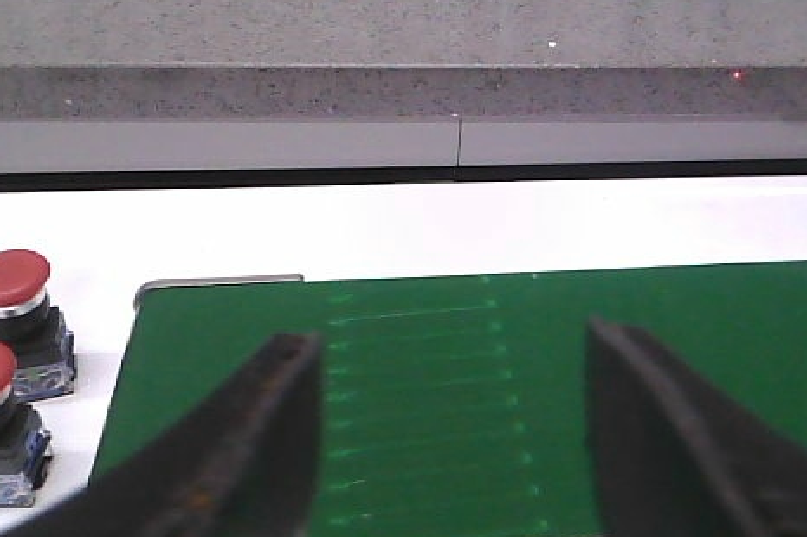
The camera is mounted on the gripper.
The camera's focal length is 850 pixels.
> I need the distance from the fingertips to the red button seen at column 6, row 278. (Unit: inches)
14.2 inches
